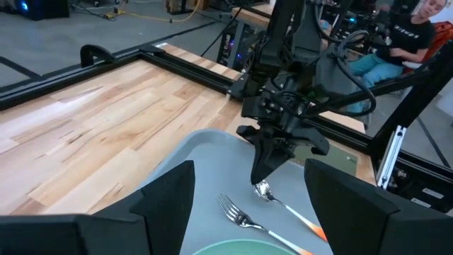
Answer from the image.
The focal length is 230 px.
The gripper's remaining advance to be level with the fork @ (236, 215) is 20.2 cm.
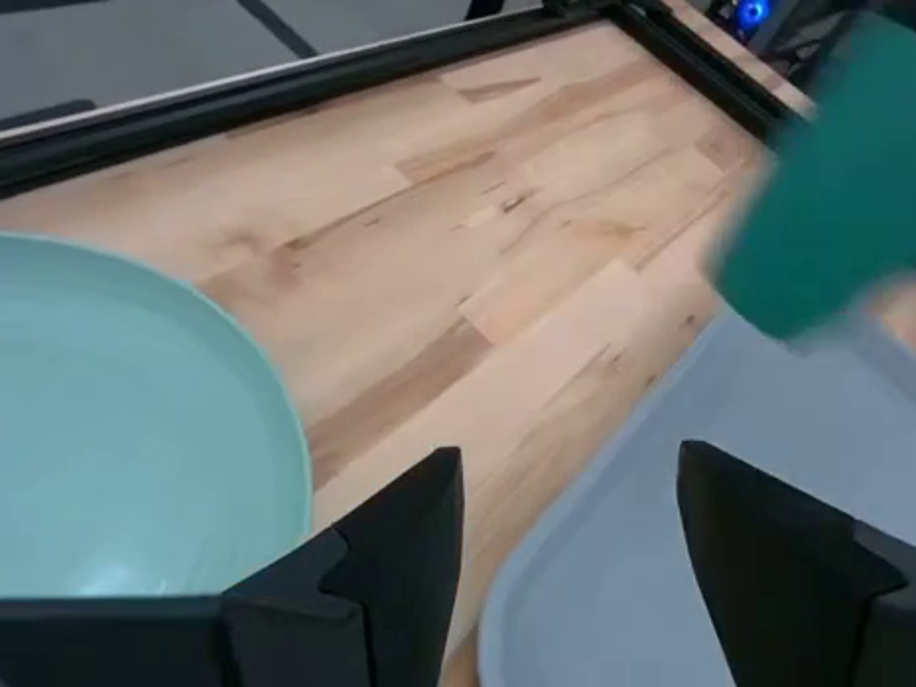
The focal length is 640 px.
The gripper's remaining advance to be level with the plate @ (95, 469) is 14.7 cm.
